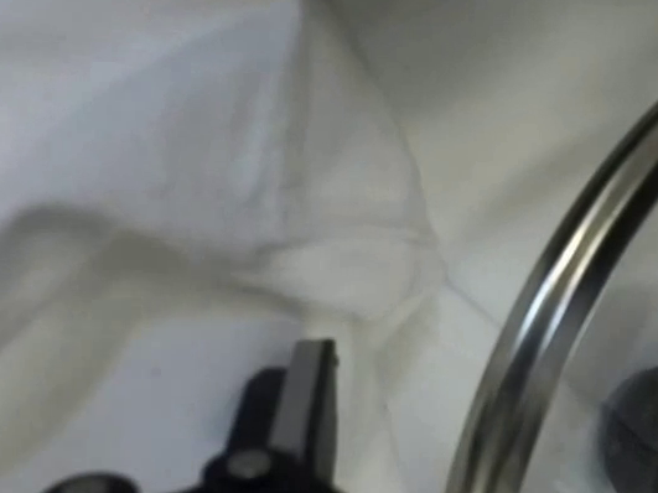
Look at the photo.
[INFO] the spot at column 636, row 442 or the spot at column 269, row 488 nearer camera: The spot at column 269, row 488.
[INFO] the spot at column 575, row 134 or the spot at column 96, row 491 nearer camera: The spot at column 96, row 491.
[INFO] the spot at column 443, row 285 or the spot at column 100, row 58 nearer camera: The spot at column 100, row 58.
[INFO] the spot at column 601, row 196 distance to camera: 169 mm.
